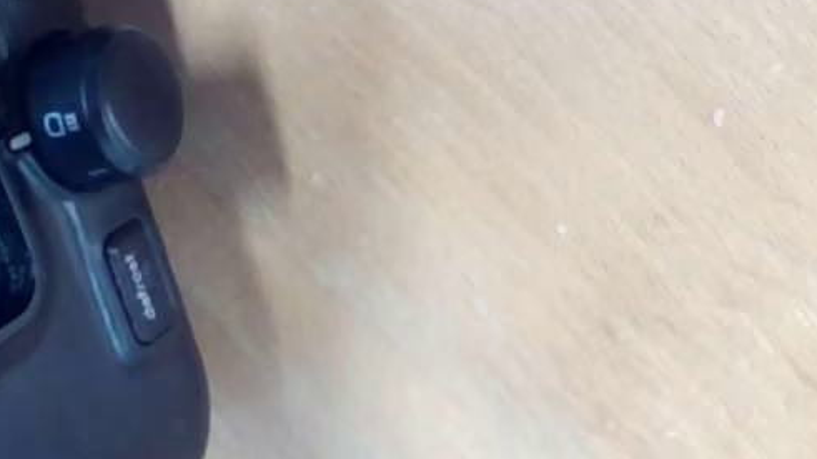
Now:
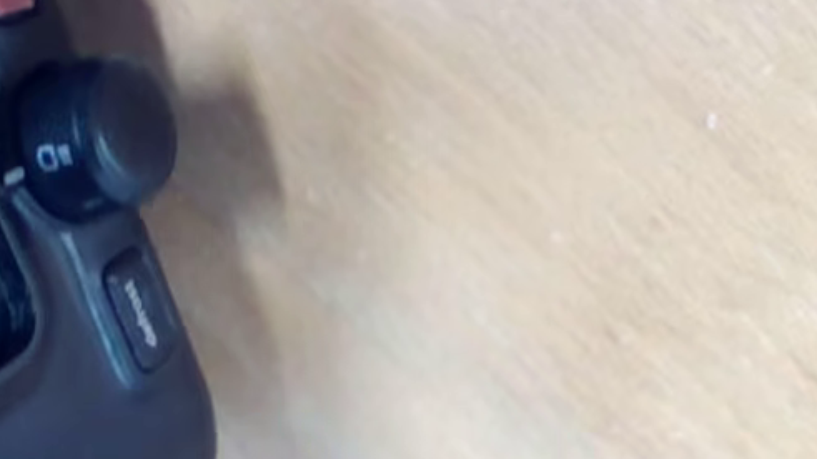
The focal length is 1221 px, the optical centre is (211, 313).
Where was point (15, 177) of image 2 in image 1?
[21, 142]
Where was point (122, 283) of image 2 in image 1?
[123, 255]
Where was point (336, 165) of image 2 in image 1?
[342, 149]
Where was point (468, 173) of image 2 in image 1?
[473, 162]
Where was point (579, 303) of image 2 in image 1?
[578, 297]
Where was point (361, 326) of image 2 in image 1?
[360, 312]
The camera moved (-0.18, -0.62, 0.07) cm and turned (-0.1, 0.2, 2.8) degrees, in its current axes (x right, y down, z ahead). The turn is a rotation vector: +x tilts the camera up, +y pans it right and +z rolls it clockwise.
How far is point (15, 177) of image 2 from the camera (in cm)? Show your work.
Match in image 1: (21, 142)
Lens distortion: small
Corrected for the turn = (21, 142) rotated by (0.1, -0.2, -2.8) degrees = (8, 149)
Shift in y = 149 - 177 = -28 px
Pixels from centre = 149 - 313 = -164 px
Depth = (focal length · move down - pixels from centre · move ahead) / shift = (1221 · (-0.62) - (-164) · 0.07) / (-28) = (-757.02 - (-11.48)) / (-28) = -745.54 / (-28) = 26.6 cm
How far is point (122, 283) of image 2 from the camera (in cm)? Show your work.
Match in image 1: (123, 255)
Lens distortion: small
Corrected for the turn = (123, 255) rotated by (0.1, -0.2, -2.8) degrees = (116, 257)
Shift in y = 257 - 283 = -26 px
Pixels from centre = 257 - 313 = -56 px
Depth = (focal length · move down - pixels from centre · move ahead) / shift = (1221 · (-0.62) - (-56) · 0.07) / (-26) = (-757.02 - (-3.92)) / (-26) = -753.1 / (-26) = 29.0 cm
